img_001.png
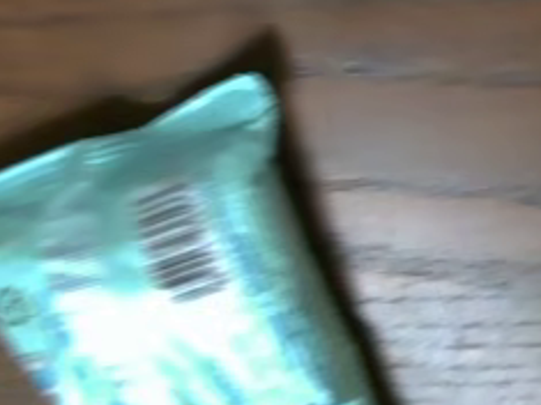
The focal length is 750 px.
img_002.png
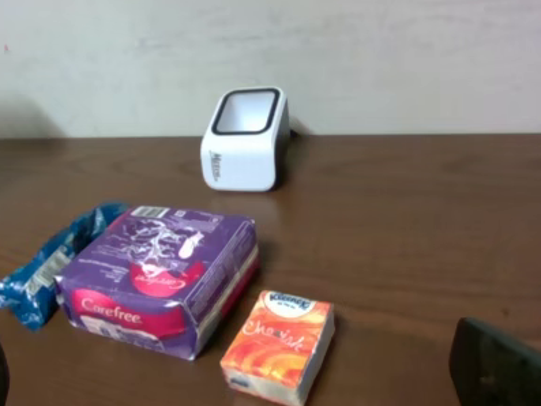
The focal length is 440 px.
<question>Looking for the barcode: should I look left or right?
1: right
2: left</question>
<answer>2</answer>
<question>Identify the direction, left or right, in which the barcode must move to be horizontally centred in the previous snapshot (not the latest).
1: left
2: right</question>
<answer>2</answer>
